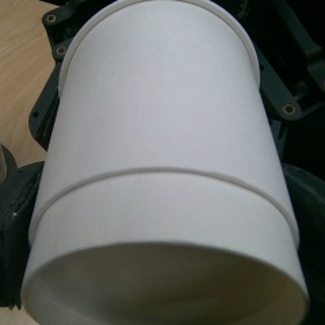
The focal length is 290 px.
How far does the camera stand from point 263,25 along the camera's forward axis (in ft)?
0.498

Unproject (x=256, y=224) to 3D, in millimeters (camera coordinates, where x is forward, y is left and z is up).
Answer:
(58, -17, -12)

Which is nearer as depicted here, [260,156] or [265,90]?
[260,156]

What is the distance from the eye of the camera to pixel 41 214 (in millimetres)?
63

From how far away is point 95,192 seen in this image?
5.7cm

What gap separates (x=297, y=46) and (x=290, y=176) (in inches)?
3.18

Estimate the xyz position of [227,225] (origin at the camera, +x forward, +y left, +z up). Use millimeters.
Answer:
(54, -11, -11)

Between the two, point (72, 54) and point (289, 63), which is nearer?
point (72, 54)

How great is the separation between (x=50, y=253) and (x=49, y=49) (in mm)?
427

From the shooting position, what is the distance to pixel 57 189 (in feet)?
0.201

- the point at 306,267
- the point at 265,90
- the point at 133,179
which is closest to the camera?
the point at 133,179

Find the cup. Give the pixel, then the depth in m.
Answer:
(163, 168), 0.057 m

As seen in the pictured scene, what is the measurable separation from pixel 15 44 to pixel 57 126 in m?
0.402

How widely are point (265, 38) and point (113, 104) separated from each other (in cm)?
11.4

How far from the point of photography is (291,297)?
0.062m

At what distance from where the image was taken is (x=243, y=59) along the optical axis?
93 mm

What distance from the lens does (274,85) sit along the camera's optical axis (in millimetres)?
130

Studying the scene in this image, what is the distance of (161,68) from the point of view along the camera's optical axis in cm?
7.3
